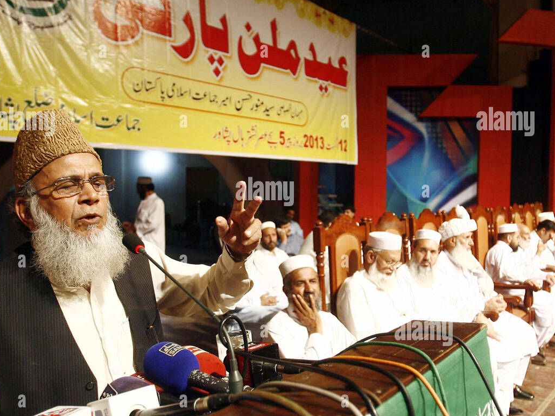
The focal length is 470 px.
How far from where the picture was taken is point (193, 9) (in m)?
4.69

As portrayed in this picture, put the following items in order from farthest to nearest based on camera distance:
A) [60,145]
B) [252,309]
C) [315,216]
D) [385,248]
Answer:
1. [315,216]
2. [252,309]
3. [385,248]
4. [60,145]

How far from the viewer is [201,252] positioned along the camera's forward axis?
10.4 meters

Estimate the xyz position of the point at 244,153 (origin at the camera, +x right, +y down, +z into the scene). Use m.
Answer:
(-0.37, -0.60, 5.15)

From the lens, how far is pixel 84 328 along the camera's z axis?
1.33 meters

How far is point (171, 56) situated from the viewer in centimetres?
441

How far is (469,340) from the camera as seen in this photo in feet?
4.02

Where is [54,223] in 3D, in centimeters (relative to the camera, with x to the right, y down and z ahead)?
(-65, 5, 135)

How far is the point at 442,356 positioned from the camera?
1044mm

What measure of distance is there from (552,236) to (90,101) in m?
5.82

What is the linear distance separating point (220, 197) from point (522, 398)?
9.11 meters

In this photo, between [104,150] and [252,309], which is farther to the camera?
[104,150]

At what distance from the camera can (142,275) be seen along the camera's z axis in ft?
5.07

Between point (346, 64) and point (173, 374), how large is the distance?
667 cm

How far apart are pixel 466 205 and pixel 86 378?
941 cm

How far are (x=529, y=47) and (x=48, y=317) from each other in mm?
10929

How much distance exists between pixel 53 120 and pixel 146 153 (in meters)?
9.29

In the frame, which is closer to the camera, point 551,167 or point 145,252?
point 145,252

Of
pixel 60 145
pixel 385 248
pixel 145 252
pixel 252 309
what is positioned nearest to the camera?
pixel 145 252

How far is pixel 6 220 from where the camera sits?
6520 mm

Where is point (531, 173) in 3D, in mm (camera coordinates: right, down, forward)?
(4996, -675, 9381)

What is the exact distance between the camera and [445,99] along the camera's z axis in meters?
8.99
